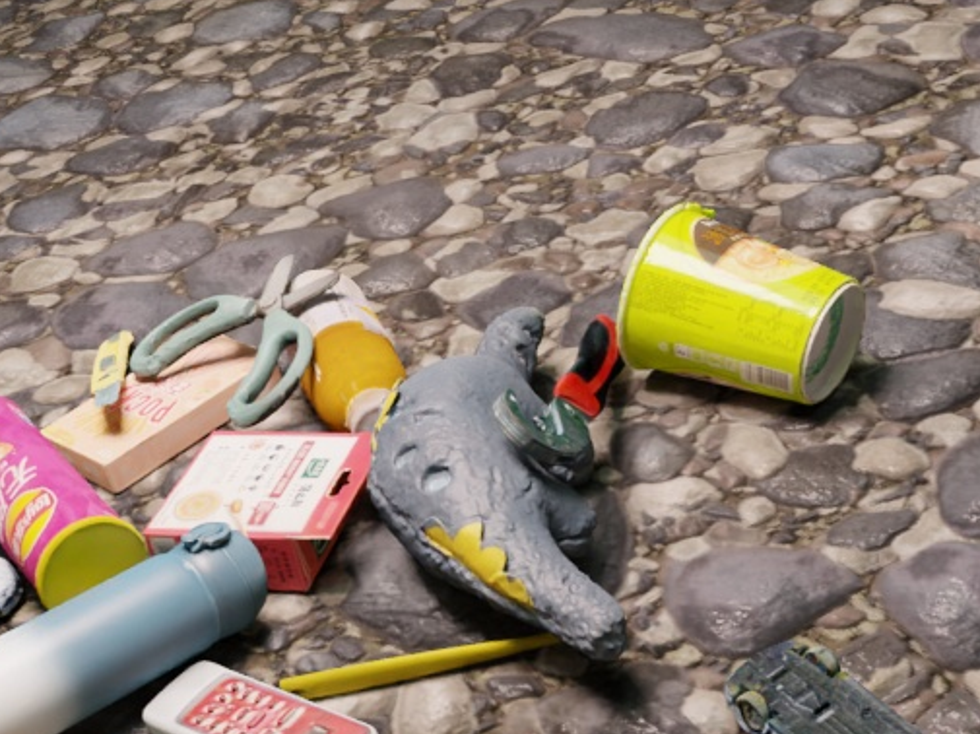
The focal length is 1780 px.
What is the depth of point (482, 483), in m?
1.000
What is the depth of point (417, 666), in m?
0.964
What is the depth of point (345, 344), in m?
1.166
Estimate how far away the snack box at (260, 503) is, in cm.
110.0
